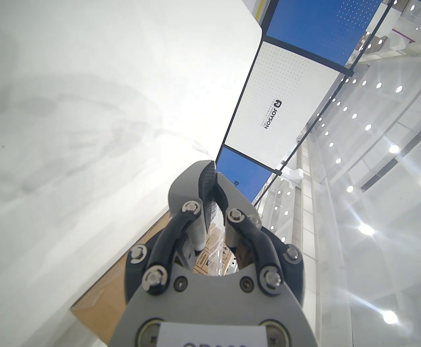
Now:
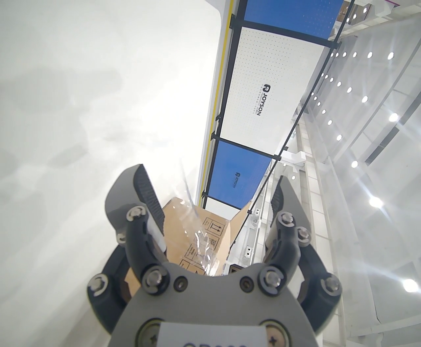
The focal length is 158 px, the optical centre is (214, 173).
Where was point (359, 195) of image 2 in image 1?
[349, 220]
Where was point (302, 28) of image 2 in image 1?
[320, 51]
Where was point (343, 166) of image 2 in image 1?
[338, 189]
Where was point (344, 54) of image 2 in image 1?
[354, 80]
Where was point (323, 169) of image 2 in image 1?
[318, 189]
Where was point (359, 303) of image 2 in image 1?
[337, 328]
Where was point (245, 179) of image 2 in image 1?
[242, 189]
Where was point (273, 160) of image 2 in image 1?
[274, 174]
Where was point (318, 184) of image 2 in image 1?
[312, 204]
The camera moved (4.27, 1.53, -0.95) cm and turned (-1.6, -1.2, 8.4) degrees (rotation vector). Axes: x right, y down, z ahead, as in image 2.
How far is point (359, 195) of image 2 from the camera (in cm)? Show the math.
Same point in image 1: (349, 220)
Lens distortion: too large to triangulate
Depth ≈ 491.2 cm
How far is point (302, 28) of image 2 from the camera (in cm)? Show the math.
Same point in image 1: (320, 51)
Lens distortion: too large to triangulate
Depth ≈ 154.9 cm
